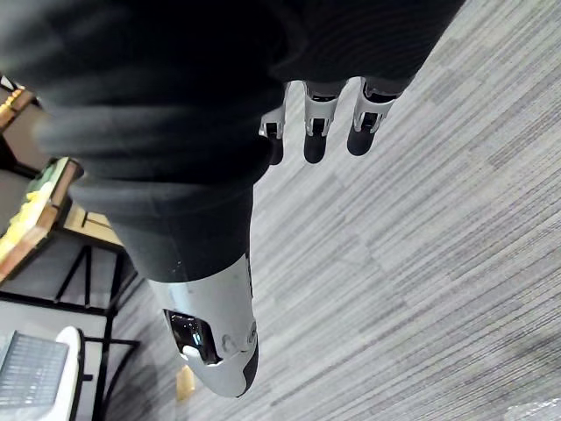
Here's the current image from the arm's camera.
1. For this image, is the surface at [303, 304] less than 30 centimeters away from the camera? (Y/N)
N
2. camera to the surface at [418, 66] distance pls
7.6 centimeters
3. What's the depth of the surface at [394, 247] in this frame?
64.0 centimeters
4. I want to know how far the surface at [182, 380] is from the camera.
101.5 centimeters
